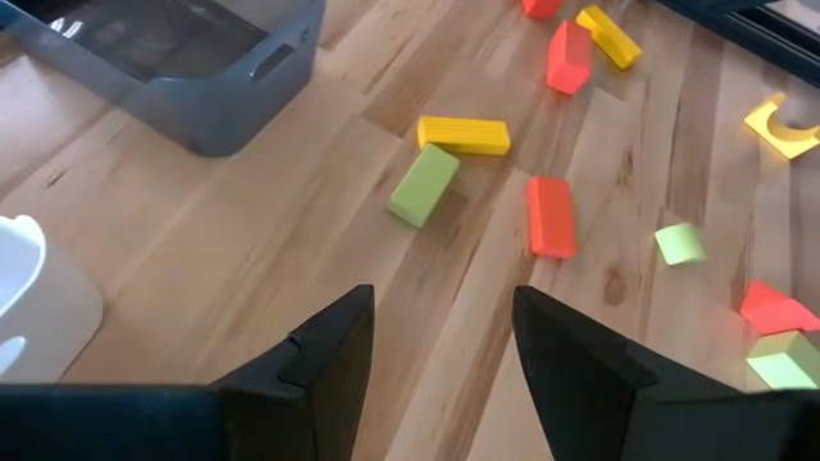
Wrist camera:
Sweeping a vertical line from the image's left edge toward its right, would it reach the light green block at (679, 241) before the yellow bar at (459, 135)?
no

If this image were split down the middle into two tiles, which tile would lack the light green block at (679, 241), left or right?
left

